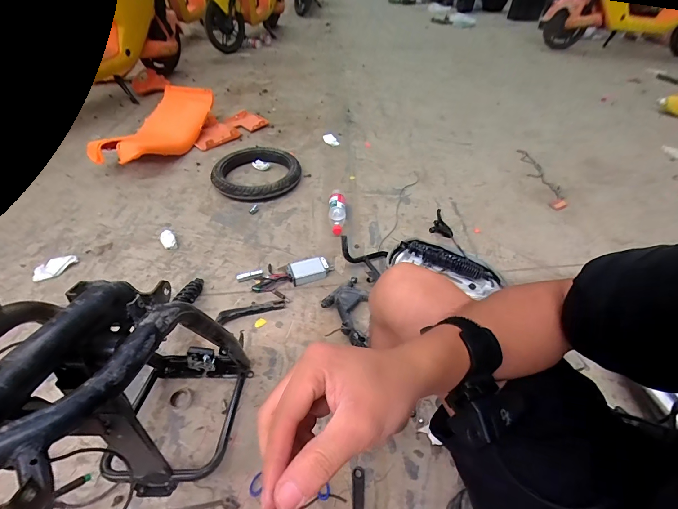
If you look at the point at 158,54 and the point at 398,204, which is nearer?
the point at 398,204

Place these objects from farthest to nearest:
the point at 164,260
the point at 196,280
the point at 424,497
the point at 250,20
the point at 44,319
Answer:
1. the point at 250,20
2. the point at 164,260
3. the point at 196,280
4. the point at 424,497
5. the point at 44,319

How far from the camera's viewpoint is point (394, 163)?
141.9 centimetres

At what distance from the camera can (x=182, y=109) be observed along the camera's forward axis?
137.6 cm

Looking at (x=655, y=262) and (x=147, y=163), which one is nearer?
(x=655, y=262)

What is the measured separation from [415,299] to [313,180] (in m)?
1.03

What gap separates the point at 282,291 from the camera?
37.91 inches

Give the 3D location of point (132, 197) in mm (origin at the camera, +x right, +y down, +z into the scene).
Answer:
(-792, -218, 1205)

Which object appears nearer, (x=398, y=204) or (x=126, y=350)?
(x=126, y=350)

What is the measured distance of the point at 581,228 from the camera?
3.930 ft

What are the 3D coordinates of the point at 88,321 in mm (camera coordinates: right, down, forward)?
(-301, 81, 377)

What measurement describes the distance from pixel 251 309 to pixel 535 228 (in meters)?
1.06

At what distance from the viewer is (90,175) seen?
50.79 inches

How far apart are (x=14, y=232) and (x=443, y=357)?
1.45 meters

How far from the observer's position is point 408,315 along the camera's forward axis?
372 mm

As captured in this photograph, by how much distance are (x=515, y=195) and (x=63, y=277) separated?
5.432ft

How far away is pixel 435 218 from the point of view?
1.22m

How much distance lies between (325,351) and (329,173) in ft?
4.00

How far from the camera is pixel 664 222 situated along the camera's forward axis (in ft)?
3.93

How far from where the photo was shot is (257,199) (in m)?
1.21

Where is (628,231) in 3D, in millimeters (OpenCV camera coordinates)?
(1086, -85, 1180)

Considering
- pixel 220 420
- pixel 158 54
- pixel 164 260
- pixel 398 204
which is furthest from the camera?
pixel 158 54

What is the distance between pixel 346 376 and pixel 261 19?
271.9cm
